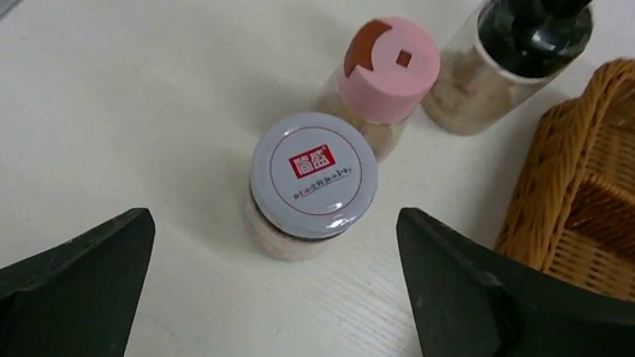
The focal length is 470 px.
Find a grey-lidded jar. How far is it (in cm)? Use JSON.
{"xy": [314, 166], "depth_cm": 22.4}
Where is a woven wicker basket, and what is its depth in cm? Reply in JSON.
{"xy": [594, 209], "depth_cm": 29.9}
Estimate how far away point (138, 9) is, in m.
0.350
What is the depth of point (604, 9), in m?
0.408
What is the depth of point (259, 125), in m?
0.331
